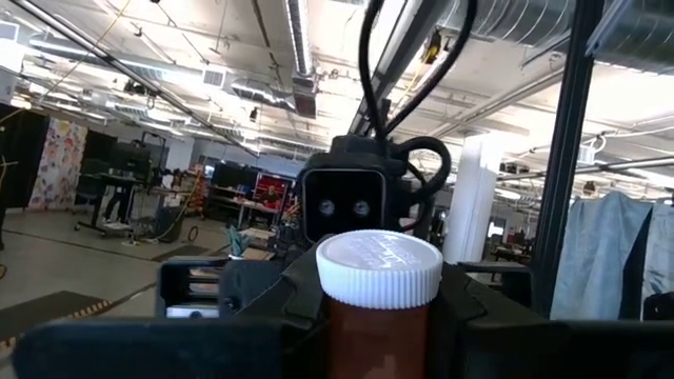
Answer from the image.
Of point (x=63, y=212) and point (x=198, y=43), the one with the larger depth is point (x=63, y=212).
Along the viewing axis, point (x=229, y=186) lies beyond point (x=484, y=134) by 1.2 meters.
Point (x=87, y=158) is more remote from the camera than point (x=627, y=166) by 1.1 meters.
The estimated depth of point (x=265, y=162) from the camera is 6.1 meters.
The vector from point (x=63, y=212) to point (x=229, y=186) has a length of 2.6 meters.
